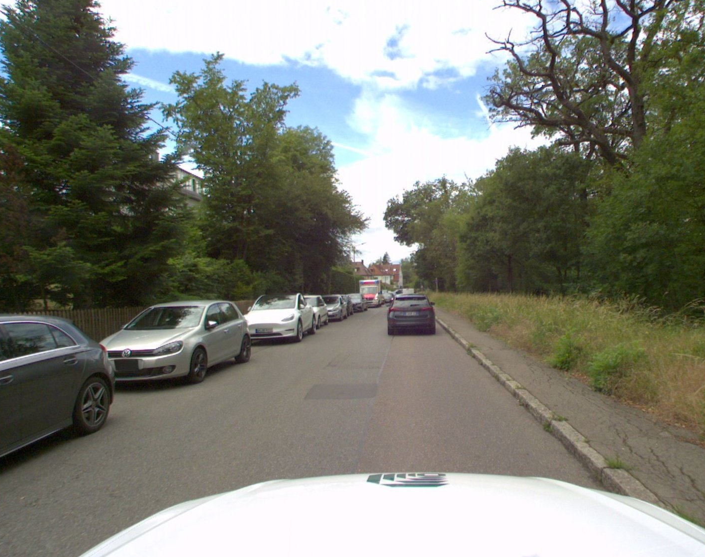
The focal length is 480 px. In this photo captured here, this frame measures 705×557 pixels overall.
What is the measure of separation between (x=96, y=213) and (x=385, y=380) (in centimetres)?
934

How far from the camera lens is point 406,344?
13844 mm

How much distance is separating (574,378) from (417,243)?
6060cm

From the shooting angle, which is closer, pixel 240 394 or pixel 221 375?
pixel 240 394

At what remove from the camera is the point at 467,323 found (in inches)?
795

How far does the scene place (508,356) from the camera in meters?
9.80

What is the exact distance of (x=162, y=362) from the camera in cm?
805

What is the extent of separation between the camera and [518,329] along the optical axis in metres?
12.3

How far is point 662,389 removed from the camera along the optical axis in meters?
5.22

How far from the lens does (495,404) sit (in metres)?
6.13

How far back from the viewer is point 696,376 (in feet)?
17.1

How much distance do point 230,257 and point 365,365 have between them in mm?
17313

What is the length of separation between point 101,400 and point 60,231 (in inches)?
267

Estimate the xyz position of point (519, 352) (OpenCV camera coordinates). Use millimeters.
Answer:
(3819, 1654, 10617)

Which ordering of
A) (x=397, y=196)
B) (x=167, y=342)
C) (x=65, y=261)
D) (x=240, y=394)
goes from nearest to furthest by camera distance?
(x=240, y=394) < (x=167, y=342) < (x=65, y=261) < (x=397, y=196)

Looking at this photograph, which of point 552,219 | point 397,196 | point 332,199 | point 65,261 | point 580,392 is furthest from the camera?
point 397,196

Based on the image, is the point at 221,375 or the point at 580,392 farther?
the point at 221,375

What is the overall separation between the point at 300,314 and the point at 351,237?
71.0 ft

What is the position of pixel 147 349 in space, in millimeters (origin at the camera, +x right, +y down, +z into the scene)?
(-3365, 1168, 8374)

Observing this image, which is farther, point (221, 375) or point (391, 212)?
point (391, 212)

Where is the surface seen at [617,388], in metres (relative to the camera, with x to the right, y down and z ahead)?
(3.48, 1.42, 5.98)

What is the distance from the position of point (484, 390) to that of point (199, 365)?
511 cm

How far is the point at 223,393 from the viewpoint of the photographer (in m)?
7.75
